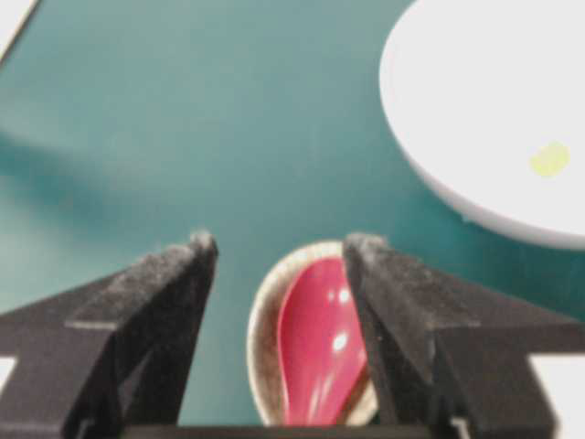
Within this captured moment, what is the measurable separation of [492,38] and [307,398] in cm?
19.5

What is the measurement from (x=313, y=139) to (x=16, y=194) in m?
0.154

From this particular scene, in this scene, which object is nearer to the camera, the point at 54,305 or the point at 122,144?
the point at 54,305

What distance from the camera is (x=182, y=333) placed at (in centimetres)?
13.1

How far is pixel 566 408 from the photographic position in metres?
0.078

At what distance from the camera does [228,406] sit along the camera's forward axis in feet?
0.788

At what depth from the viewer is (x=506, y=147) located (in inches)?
10.91

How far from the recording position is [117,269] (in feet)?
0.911

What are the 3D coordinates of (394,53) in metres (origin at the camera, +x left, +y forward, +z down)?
(-0.044, 0.251, -0.073)

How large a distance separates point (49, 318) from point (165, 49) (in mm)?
283

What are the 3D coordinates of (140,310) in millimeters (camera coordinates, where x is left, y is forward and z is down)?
(25, 99, 14)

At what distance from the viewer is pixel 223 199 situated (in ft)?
0.955

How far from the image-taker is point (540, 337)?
0.086m

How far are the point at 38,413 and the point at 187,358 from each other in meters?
0.057

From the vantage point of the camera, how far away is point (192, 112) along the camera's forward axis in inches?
12.64

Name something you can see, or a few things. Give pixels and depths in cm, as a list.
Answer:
- bowl (475, 101): 28.7 cm
- block (550, 157): 25.9 cm
- spoon (320, 338): 22.9 cm

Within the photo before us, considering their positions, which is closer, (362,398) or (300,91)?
(362,398)

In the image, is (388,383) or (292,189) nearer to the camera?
(388,383)
